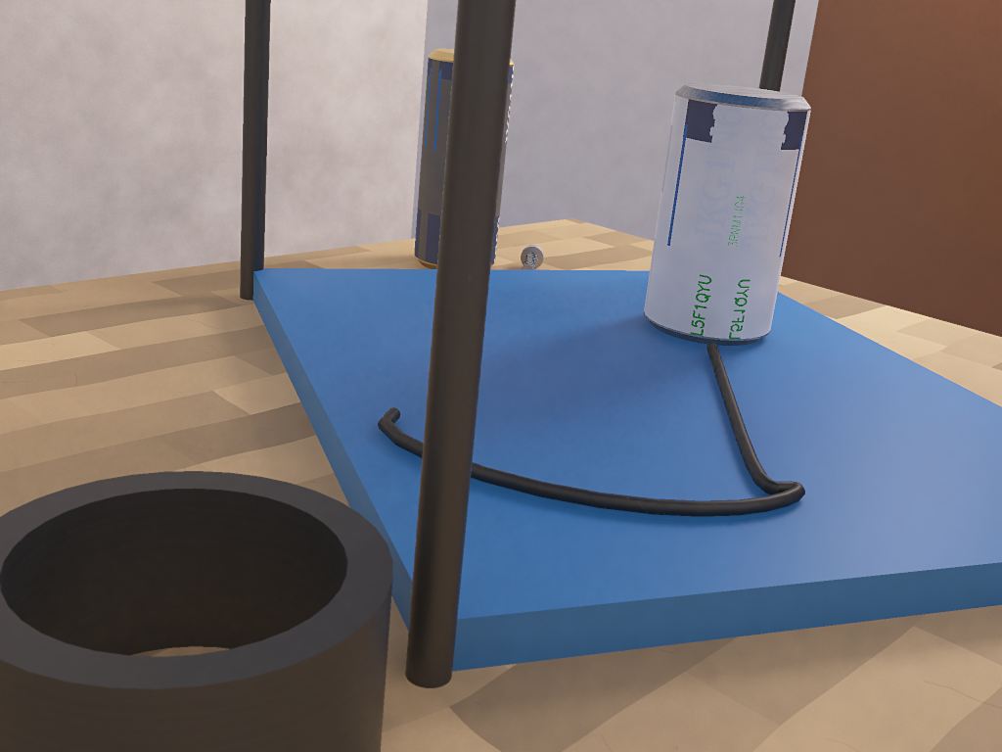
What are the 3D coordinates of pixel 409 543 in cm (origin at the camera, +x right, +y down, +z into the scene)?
(-2.8, 5.1, 34.1)

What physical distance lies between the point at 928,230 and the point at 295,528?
93.3 cm

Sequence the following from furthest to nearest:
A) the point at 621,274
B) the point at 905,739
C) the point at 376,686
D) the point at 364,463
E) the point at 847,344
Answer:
the point at 621,274, the point at 847,344, the point at 364,463, the point at 905,739, the point at 376,686

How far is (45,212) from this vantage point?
80.9 cm

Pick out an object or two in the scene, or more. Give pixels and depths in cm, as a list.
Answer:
- bolt (531, 258): 72.6 cm

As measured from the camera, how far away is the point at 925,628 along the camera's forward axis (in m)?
0.356

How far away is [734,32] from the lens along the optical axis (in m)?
3.087

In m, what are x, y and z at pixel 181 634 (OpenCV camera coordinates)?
(-0.087, 0.070, 0.307)

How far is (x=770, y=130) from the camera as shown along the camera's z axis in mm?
528

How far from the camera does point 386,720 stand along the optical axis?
0.941ft

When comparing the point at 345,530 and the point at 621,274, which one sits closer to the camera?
the point at 345,530

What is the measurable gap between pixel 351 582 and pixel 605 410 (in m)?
0.224

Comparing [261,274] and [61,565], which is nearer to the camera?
[61,565]

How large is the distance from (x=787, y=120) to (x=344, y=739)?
386 millimetres

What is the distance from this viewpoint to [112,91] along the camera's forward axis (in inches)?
32.18

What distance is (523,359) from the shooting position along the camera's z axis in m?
0.515

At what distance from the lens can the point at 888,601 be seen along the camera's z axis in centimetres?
35.7

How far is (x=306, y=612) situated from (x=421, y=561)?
34mm
